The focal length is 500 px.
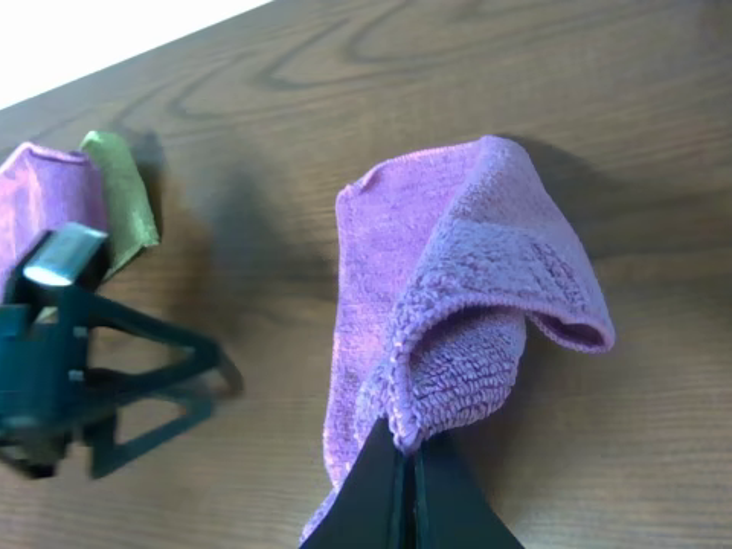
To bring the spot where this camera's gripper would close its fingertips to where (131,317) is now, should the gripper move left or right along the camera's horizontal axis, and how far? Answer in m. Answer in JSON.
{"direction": "left", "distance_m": 0.120}

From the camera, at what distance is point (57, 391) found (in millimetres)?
219

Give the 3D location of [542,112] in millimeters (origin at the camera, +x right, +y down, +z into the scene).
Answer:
(121, -111, 330)

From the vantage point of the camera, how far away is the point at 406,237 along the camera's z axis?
1.090ft

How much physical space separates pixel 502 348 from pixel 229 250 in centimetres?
33.7

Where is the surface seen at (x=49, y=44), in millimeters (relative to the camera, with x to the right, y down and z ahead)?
(-368, -268, 599)

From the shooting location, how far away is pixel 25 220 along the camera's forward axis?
450mm

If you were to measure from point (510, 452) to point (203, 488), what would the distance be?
0.702 ft

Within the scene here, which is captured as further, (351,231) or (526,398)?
(351,231)

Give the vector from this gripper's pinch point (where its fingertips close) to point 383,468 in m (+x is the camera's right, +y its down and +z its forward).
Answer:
(-0.004, -0.007, -0.024)

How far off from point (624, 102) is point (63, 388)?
34.7cm

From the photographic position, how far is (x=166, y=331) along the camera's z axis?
256 millimetres

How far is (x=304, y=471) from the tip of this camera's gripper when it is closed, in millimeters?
248

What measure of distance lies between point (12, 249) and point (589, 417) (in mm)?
486

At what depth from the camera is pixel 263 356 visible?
0.365 metres

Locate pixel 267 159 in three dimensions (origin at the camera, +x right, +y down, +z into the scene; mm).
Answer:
(-84, -99, 432)

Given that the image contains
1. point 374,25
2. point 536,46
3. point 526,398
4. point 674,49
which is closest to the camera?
point 526,398

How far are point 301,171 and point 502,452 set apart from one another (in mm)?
264

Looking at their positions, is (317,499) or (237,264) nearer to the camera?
(317,499)

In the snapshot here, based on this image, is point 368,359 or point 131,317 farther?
point 368,359

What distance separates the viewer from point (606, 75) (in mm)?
317

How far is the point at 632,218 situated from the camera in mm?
280

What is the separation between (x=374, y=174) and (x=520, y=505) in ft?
0.763

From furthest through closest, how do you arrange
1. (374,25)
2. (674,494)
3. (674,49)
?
(374,25) > (674,49) > (674,494)

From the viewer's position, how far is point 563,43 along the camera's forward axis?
0.340 m

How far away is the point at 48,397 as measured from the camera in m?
0.217

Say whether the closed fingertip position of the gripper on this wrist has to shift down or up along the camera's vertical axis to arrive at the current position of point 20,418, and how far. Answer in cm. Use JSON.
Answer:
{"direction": "down", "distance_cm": 2.5}
